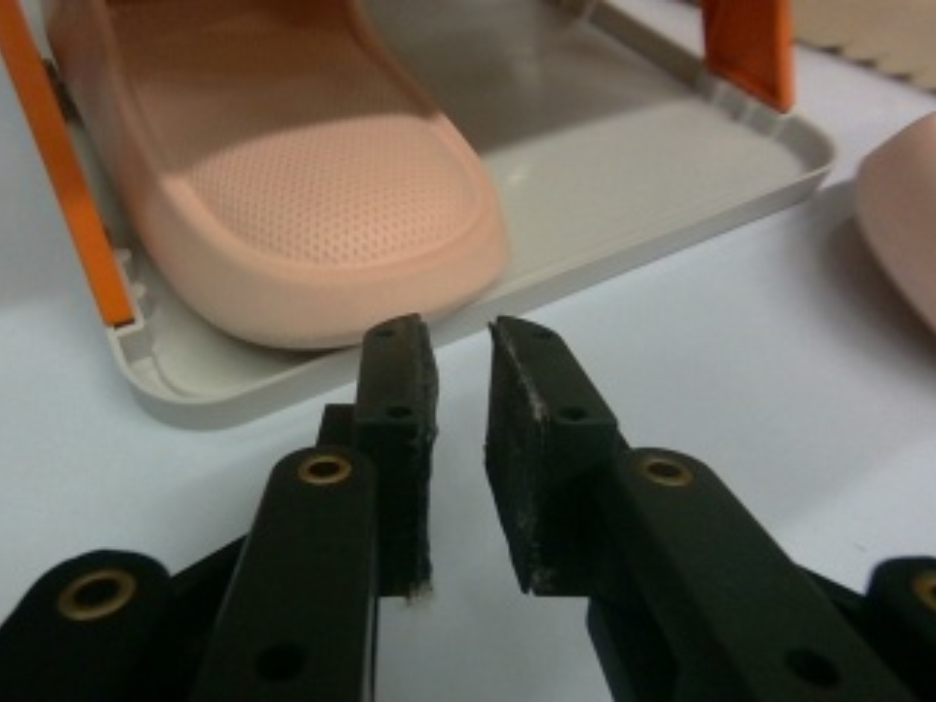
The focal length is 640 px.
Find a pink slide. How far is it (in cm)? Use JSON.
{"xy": [291, 176], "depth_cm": 14.5}
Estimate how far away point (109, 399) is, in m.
0.152
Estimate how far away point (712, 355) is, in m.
0.171
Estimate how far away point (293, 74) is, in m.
0.181
